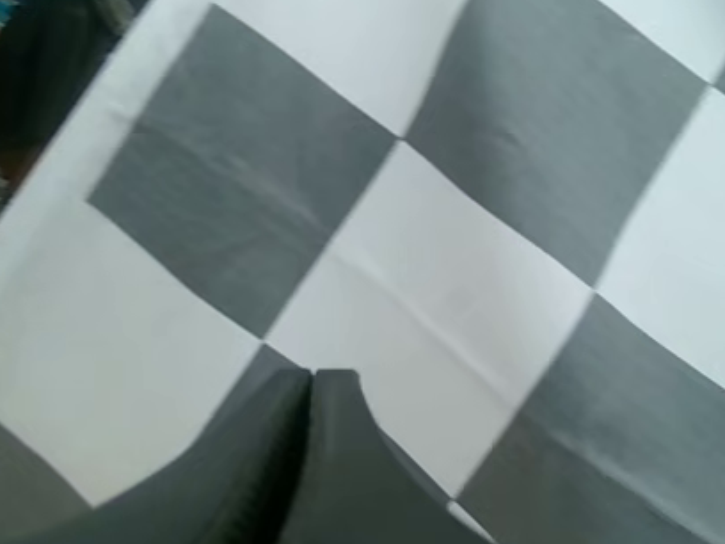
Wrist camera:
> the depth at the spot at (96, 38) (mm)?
2749 mm
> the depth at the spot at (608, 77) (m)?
0.399 m
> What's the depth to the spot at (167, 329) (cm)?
45.0 cm
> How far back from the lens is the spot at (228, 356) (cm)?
44.4 cm
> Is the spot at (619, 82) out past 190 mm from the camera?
yes
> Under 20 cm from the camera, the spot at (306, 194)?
no
